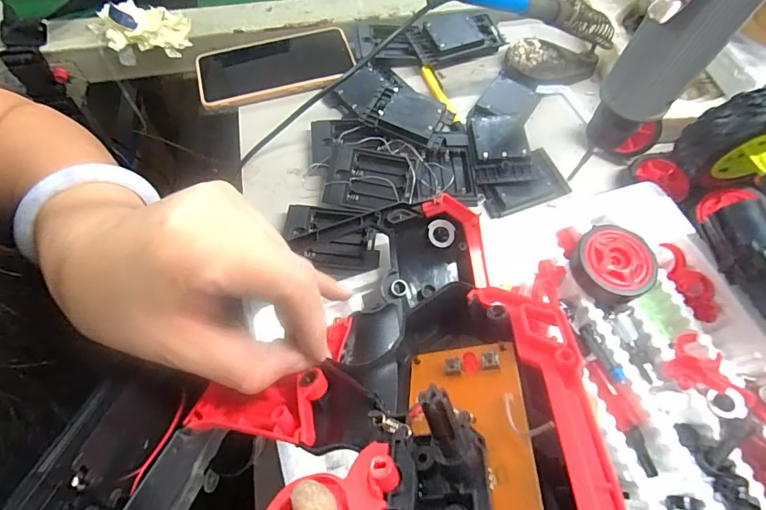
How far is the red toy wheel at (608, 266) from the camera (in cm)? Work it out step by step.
Endpoints: (588, 230), (638, 297)
True size ~ 6.4 cm
Size in the image = sqrt((638 - 588)**2 + (297 - 230)**2) = 84 px
Focal length ~ 450 px
Distance from the camera = focal length * true size / size in the image = 450 * 6.4 / 84 = 34.3 cm
